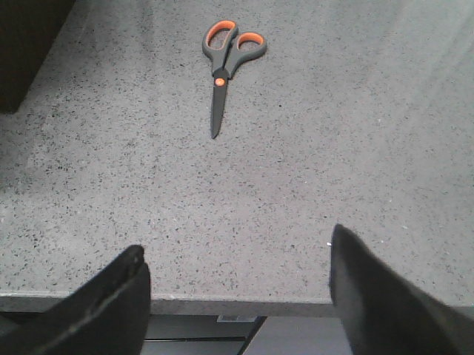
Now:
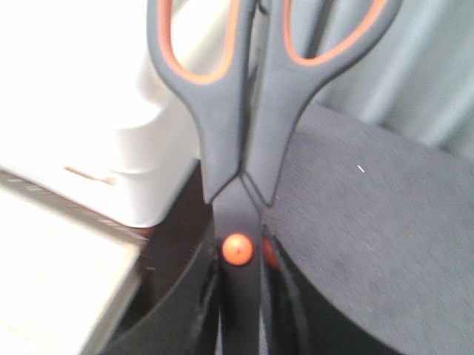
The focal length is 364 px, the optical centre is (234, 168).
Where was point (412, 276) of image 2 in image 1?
[289, 36]
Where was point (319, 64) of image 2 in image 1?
moved
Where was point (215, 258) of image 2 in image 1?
on the gripper
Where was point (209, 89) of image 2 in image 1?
moved
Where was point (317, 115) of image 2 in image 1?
out of view
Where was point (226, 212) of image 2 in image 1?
moved
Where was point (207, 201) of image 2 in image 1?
moved
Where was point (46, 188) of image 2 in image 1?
out of view
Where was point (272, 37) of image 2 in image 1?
moved
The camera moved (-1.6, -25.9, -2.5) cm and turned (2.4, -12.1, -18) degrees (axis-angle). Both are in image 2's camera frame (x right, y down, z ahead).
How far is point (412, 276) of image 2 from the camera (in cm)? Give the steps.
In image 1: (289, 36)
Lens distortion: small
With the camera's turn undone = (289, 36) rotated by (-2.4, 12.1, 18) degrees = (408, 81)
Shift in y = 81 − 276 = -195 px
Pixels from centre = 81 − 168 = -87 px
Depth = (focal length × move down − pixels from centre × move ahead) ÷ shift = (364 × (-25.9) − (-87) × (-2.5)) ÷ (-195) = (-9427.6 − 217.5) ÷ (-195) = -9645.1 ÷ (-195) = 49.5 cm
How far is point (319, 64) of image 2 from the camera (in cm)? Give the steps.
In image 1: it moved, so can't triangulate
Estimated depth ≈ 9.3 cm
